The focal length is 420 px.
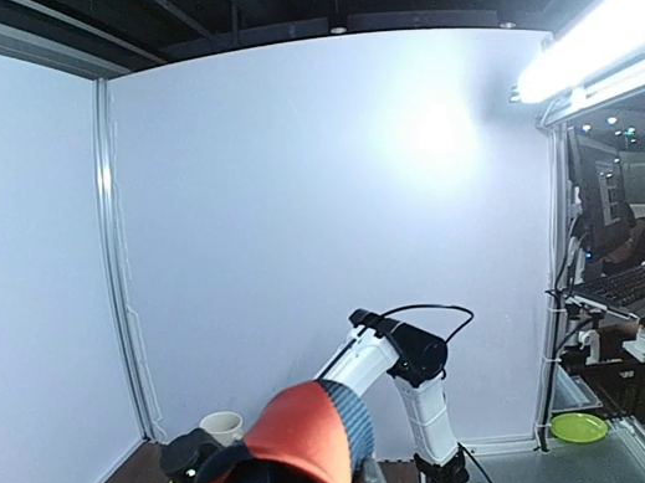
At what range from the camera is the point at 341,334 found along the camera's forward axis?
2.927ft

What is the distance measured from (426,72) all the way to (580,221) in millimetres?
429

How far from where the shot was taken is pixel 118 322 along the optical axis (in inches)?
38.44

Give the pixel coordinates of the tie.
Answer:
(303, 448)

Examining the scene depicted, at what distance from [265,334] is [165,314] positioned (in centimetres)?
26.4

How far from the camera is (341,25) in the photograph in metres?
3.261

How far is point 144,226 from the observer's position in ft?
3.118

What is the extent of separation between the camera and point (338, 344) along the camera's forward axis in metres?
0.897

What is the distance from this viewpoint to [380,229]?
2.756 feet

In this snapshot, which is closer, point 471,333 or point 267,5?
point 471,333

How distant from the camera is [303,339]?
2.995ft

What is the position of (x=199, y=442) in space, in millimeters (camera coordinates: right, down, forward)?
(-135, 215, 403)

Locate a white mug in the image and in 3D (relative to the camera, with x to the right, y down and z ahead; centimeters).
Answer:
[224, 425], at (-21.8, 40.0, 84.0)

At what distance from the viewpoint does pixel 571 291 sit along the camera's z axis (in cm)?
72.8

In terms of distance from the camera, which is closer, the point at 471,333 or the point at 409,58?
the point at 409,58

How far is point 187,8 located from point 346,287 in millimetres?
3056

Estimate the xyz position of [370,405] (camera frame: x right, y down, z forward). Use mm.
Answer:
(109, 373, 900)

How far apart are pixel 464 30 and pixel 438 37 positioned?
0.188ft
